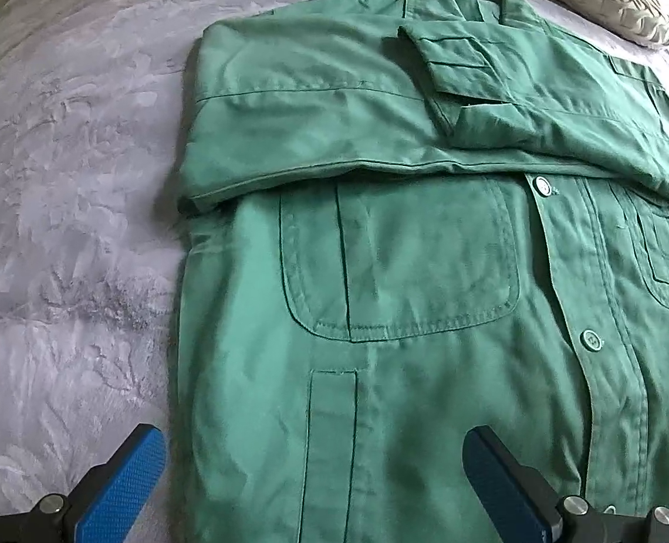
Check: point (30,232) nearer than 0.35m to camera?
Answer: yep
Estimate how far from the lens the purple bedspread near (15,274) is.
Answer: 0.179m
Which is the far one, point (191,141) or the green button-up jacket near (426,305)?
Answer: point (191,141)
